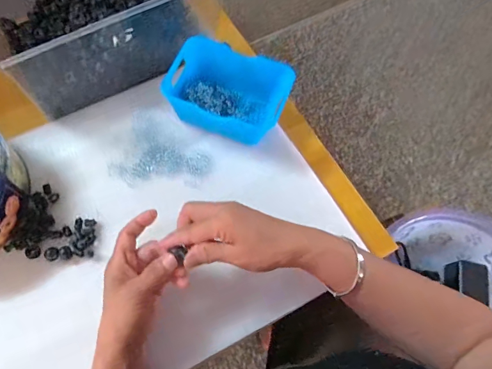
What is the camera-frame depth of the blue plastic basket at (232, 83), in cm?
51.3
